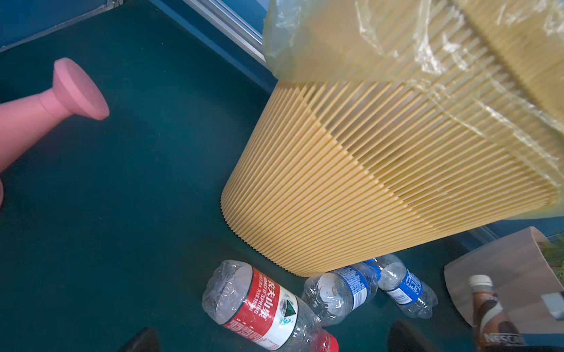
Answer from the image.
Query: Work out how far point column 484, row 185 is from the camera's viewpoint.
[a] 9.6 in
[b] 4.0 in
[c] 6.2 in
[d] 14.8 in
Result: c
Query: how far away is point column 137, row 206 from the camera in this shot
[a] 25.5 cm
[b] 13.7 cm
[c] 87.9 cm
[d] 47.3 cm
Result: a
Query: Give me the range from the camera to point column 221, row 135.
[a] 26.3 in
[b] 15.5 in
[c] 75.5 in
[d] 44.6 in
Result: b
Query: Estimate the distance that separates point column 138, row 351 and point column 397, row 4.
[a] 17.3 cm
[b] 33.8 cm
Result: a
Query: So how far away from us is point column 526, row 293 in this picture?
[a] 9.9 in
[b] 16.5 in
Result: b
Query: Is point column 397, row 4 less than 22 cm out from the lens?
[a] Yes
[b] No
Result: a
